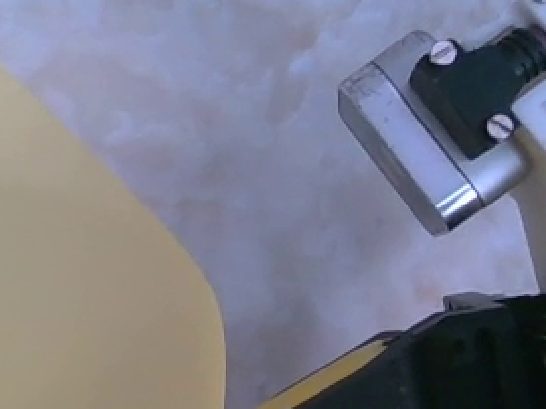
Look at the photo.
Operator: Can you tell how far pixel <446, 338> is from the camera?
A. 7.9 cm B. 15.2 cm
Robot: B.
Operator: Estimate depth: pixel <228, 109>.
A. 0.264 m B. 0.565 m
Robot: A.
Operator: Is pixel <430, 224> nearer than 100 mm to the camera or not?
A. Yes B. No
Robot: B.
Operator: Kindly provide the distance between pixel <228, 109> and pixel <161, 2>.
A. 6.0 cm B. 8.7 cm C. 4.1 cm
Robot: C.
